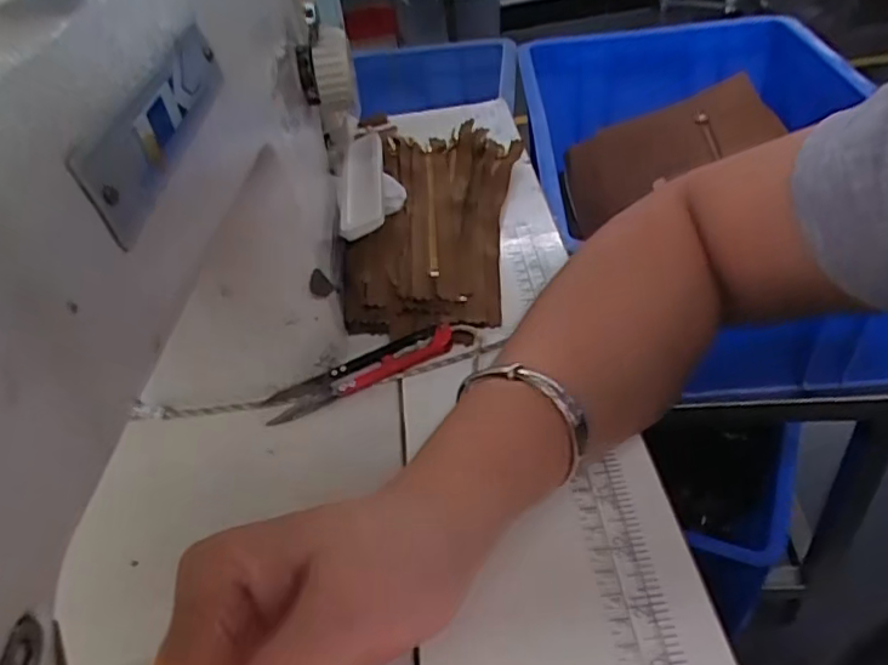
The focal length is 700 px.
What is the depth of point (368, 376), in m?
0.37
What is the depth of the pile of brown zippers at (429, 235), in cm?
48.0
